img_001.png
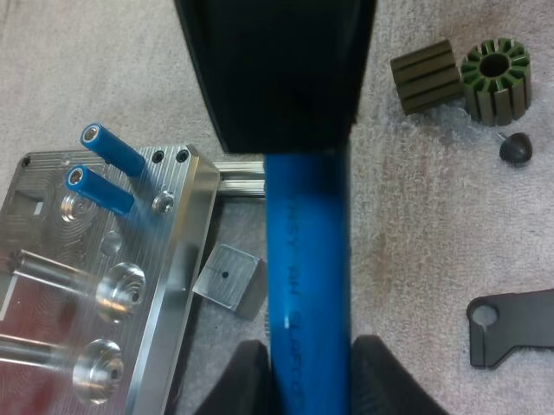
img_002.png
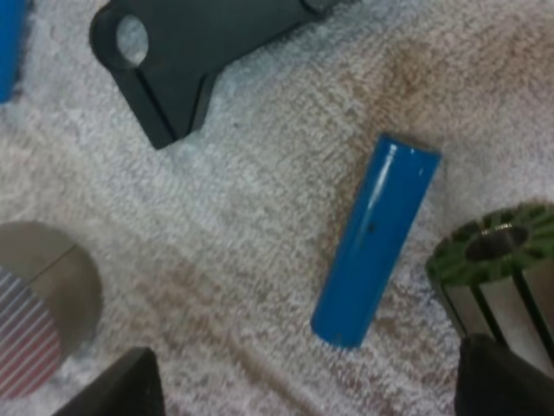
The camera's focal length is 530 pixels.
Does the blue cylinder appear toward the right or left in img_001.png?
left
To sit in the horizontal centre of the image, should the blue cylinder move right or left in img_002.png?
left
